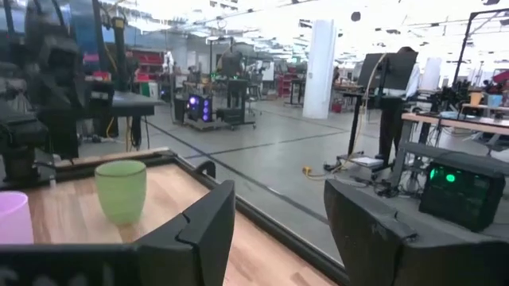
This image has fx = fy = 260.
**How long is the green mug, measured along its longest visible side?
A) 0.263 metres
B) 0.085 metres
C) 0.123 metres
D) 0.180 metres**
C)

